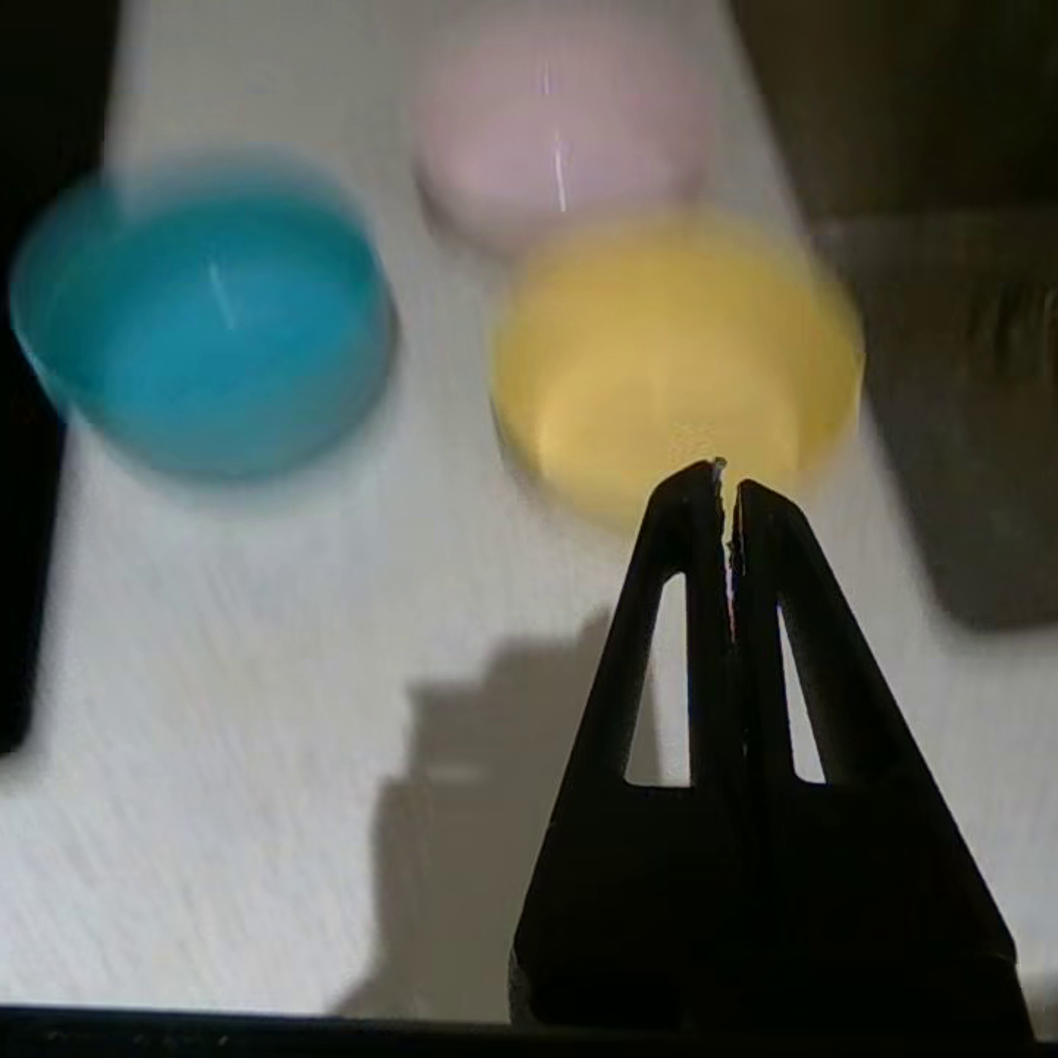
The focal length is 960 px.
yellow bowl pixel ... [673, 354]
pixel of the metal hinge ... not in this picture
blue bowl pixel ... [204, 332]
